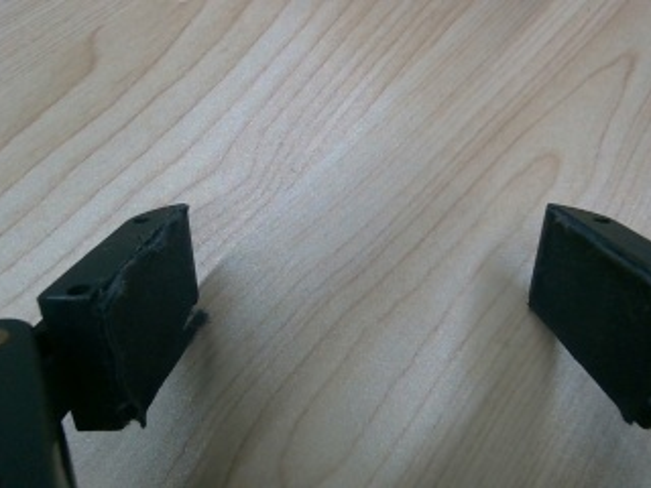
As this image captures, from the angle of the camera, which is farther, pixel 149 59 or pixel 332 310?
pixel 149 59

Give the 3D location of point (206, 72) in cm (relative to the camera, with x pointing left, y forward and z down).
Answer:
(3.5, 13.0, -5.1)

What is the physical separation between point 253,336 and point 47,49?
111 millimetres

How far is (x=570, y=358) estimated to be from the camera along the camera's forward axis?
95mm

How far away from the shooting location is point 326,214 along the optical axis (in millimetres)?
110

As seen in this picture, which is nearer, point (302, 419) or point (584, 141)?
point (302, 419)

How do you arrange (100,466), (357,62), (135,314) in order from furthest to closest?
(357,62) → (100,466) → (135,314)

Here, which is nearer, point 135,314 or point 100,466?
point 135,314

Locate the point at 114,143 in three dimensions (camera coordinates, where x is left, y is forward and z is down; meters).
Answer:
(0.057, 0.120, -0.027)

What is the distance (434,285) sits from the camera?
102 millimetres

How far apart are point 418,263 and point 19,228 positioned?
3.85 inches

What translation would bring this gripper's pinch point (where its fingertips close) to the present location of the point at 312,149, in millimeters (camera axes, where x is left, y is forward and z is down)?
(15, 7, -27)

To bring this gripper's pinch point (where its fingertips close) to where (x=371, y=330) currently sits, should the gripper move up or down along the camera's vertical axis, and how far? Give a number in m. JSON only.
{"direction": "down", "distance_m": 0.017}

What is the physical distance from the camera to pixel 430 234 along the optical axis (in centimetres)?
10.8

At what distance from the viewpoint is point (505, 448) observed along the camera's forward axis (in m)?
0.09

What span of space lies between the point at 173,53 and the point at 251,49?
0.076ft

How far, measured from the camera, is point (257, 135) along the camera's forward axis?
12.0cm

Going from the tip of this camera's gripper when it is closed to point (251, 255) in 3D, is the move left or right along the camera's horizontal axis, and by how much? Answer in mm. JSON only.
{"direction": "left", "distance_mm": 30}

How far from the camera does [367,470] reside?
86 mm

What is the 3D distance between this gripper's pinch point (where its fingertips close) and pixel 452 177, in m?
0.03

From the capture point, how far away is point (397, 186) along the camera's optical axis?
0.11 meters

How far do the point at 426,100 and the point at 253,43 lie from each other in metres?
0.06

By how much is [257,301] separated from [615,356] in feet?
0.23

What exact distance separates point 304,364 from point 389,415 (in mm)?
21

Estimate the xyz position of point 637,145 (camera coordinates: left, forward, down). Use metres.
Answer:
(-0.085, 0.118, -0.027)

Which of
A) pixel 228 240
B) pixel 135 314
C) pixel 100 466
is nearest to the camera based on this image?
pixel 135 314

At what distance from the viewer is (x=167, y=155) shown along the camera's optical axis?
11.8cm
